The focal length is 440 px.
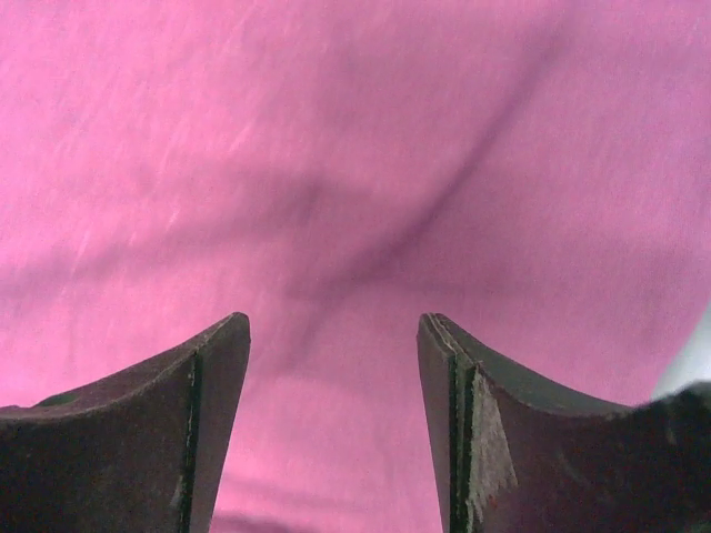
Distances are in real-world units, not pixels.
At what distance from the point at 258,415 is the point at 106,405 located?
0.16 metres

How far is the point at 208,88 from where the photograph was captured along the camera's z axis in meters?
0.16

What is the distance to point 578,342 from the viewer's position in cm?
18.9

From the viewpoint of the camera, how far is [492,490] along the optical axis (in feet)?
0.25

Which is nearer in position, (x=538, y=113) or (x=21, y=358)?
(x=538, y=113)

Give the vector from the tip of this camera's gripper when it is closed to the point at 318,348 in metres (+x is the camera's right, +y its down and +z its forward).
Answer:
(-0.009, 0.019, 0.052)

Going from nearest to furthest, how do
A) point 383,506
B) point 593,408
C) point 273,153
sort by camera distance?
point 593,408 < point 273,153 < point 383,506

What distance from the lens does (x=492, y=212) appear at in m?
0.17

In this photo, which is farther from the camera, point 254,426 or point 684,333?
point 254,426

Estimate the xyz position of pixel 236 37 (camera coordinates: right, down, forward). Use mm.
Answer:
(-43, -84, 157)

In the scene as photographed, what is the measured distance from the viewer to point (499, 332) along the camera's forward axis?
190 millimetres

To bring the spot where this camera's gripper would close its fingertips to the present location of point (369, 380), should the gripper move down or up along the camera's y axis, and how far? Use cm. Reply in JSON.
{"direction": "down", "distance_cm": 3.5}

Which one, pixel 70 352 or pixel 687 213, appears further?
pixel 70 352

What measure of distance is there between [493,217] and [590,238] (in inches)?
1.55

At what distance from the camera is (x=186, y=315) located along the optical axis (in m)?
0.20

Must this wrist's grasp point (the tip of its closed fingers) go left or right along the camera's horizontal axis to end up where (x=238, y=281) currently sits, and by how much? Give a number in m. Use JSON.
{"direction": "left", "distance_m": 0.044}

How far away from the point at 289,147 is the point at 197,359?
9.9 cm

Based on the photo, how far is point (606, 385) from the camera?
19.6 centimetres

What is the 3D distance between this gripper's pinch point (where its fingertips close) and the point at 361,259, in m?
0.04

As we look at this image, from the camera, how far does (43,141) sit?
0.18 m

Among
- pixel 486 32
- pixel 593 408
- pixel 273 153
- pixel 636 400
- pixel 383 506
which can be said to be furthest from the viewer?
pixel 383 506

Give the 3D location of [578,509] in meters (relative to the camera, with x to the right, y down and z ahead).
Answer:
(0.028, 0.030, 0.055)

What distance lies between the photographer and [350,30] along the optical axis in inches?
6.02

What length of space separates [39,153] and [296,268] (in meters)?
0.12

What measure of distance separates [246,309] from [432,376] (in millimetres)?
102

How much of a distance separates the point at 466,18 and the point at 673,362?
16.8 centimetres

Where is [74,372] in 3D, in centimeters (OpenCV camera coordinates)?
(-14.2, 5.1, 21.8)
